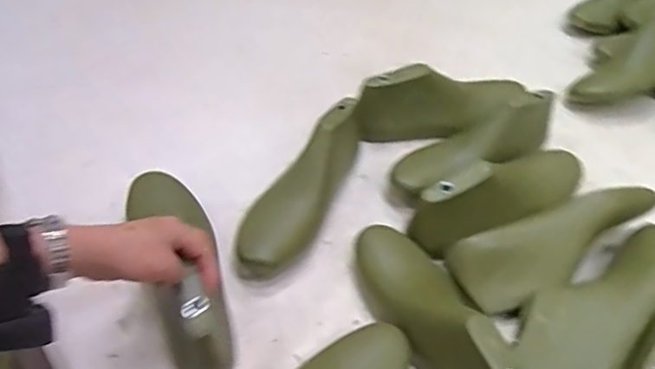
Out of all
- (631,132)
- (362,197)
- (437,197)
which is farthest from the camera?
(631,132)

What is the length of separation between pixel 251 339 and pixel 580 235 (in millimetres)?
367

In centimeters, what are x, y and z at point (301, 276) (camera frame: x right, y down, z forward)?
(-2.8, 10.1, 64.3)

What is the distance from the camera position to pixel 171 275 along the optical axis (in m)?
0.499

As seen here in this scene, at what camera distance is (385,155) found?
30.69 inches

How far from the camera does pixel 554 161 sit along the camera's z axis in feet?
2.394

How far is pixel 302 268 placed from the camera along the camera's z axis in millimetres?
650

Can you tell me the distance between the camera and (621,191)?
65.6cm

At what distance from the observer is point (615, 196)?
25.60 inches

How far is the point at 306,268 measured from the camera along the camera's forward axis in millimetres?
652

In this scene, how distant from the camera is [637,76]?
0.868 metres

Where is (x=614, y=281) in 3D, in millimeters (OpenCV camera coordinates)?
(295, 100, 603)

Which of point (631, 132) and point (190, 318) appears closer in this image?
point (190, 318)

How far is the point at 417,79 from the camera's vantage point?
2.518ft

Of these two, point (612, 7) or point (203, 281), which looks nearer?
point (203, 281)

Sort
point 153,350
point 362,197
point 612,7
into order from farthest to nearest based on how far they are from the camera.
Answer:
1. point 612,7
2. point 362,197
3. point 153,350

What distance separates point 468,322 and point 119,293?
0.352 m

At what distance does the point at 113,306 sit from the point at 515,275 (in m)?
0.412

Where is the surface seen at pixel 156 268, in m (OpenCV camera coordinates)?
(-0.141, 0.069, 0.485)

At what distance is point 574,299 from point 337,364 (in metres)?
0.245

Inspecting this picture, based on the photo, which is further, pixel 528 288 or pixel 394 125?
pixel 394 125

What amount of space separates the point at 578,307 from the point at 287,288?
0.292 meters
